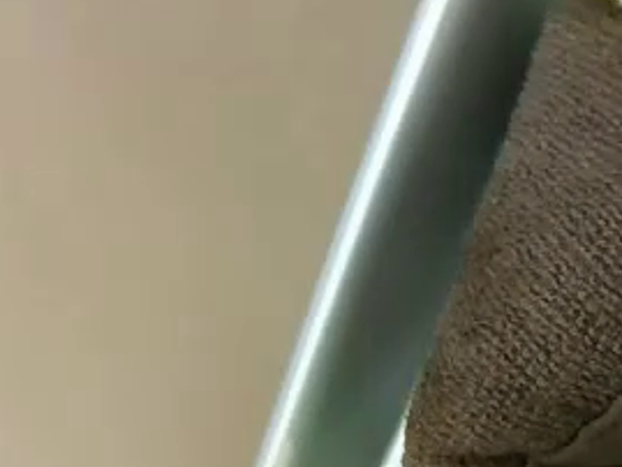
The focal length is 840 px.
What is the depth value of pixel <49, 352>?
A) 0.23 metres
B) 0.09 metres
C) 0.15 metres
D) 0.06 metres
A
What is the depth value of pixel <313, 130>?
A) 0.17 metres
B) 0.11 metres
A
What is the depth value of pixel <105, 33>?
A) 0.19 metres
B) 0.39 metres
A
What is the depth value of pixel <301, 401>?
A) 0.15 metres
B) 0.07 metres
A
